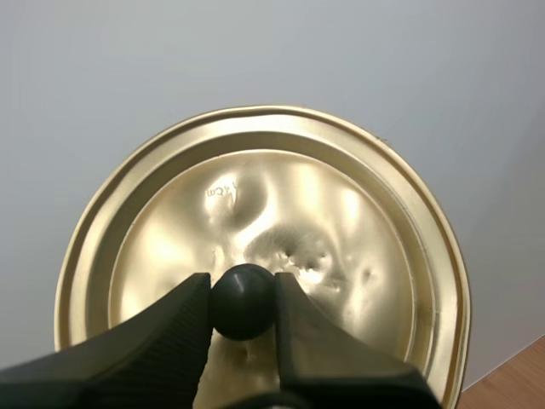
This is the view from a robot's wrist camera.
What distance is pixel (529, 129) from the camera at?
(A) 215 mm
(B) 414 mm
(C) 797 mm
B

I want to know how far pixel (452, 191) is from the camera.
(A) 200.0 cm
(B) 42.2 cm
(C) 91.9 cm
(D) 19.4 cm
B

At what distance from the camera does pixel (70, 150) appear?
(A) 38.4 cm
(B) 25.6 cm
A

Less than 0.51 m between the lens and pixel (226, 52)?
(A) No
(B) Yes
B

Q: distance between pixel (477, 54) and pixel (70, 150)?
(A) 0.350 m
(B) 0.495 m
B

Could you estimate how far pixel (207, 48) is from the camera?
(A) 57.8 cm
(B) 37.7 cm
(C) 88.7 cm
B

